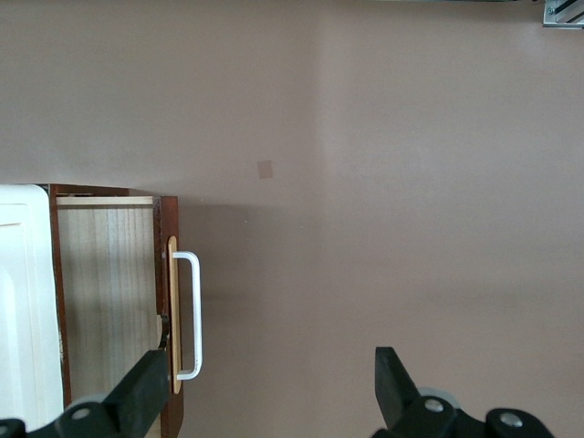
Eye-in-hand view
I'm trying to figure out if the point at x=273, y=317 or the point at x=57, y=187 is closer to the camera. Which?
The point at x=57, y=187
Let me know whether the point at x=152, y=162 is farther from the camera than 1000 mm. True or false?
False
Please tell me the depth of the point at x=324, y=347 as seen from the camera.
636 mm
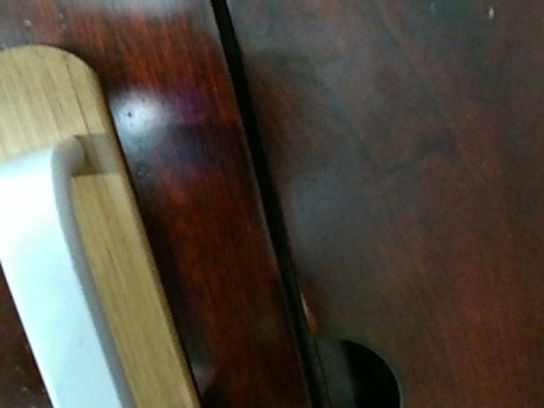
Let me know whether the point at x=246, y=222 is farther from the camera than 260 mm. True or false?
False
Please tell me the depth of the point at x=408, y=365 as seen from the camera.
169 mm
